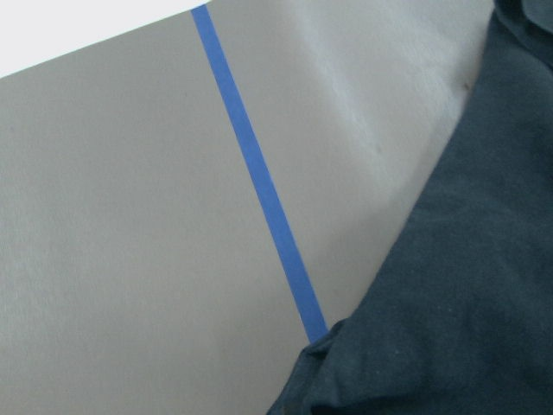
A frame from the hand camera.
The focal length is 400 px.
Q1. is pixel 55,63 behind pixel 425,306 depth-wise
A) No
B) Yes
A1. B

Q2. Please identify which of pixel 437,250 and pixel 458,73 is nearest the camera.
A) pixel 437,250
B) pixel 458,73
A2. A

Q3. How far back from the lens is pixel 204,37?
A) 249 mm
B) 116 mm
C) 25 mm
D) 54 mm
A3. A

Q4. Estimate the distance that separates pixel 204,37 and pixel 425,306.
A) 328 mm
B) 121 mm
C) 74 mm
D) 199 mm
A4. D

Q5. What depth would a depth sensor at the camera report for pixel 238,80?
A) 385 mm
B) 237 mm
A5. B

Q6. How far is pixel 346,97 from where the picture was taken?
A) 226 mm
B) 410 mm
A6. A

